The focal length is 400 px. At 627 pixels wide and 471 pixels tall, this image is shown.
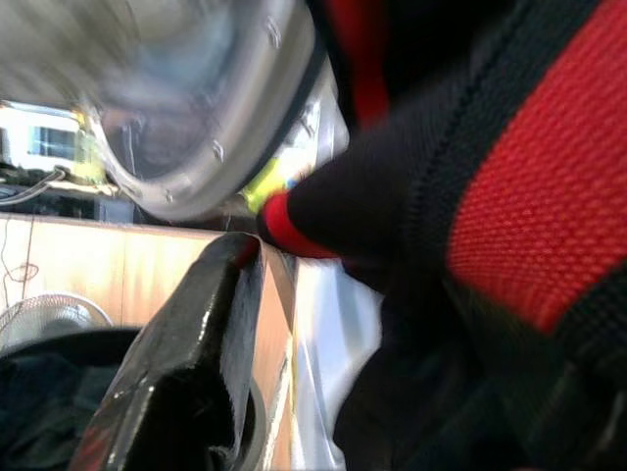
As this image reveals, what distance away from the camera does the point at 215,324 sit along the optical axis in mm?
62

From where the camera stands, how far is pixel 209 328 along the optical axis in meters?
0.061

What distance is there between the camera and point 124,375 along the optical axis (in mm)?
60

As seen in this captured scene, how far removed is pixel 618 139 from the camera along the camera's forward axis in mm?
43

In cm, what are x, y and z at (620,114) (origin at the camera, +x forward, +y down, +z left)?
(4.2, -1.2, -3.3)

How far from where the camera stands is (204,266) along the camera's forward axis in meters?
0.077

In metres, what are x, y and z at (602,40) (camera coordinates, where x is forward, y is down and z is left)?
(0.043, -0.021, -0.032)

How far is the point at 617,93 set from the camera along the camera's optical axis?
4.2 centimetres

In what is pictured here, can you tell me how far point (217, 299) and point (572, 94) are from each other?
5.7 cm

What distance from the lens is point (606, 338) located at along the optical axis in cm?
4.9

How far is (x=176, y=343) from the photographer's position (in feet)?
0.196

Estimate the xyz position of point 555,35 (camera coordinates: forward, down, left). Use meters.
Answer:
(0.046, -0.023, -0.029)

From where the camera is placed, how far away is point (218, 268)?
7.5cm
